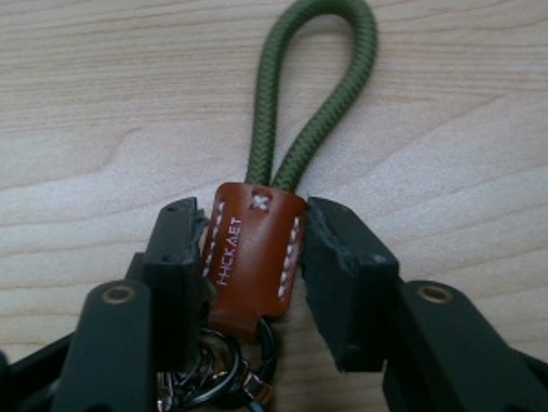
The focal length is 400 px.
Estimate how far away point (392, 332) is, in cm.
6.7
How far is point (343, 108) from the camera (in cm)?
11.4
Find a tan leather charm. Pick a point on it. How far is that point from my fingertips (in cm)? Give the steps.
Where the fingertips would meet: pixel (252, 232), depth ≈ 11.2 cm
Tan leather charm: pixel (252, 243), depth ≈ 8.7 cm
Ahead = object depth - fingertip depth = 8.7 - 11.2 = -2.5 cm
Right of the fingertips ≈ -0.2 cm
Down from the fingertips ≈ 0.1 cm
Distance = sqrt(ahead^2 + right^2 + down^2) = sqrt((-2.5)^2 + (-0.2)^2 + 0.1^2) = 2.5 cm
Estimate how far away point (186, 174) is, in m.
0.12
